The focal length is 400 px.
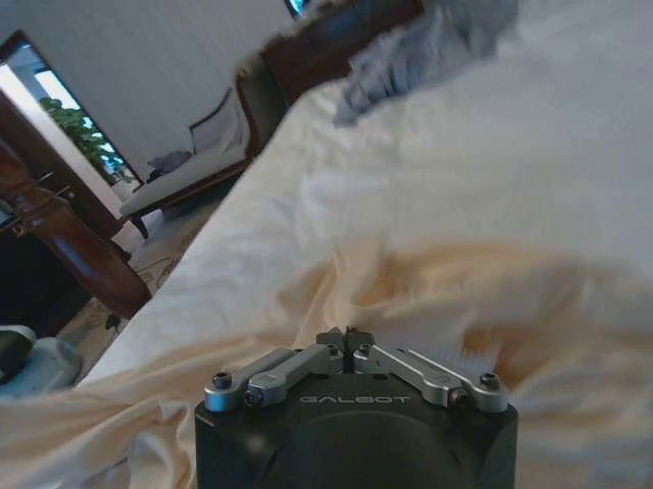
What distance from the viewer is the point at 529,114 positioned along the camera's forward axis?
22.20 inches

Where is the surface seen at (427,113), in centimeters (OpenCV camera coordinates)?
(20.2, -25.7, 76.4)

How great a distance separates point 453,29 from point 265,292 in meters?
0.896

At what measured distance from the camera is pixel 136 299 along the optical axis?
88.8 cm

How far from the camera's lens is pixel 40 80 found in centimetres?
446.4

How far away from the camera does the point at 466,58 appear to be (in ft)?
2.972

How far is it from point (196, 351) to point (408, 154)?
46.7cm

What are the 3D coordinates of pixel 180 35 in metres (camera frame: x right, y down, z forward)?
(-1.239, -1.863, 3.469)

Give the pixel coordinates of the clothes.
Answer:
(491, 306)

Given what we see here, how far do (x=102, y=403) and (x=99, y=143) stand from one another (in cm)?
598.7

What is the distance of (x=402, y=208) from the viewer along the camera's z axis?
540mm

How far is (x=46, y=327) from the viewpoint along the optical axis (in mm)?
2918

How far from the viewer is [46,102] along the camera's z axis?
4735 millimetres

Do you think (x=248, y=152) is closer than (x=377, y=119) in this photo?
No

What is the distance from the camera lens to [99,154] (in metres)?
5.515

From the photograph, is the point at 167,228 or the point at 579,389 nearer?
the point at 579,389

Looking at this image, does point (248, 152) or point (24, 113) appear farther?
point (24, 113)

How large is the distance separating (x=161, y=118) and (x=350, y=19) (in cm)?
220.1
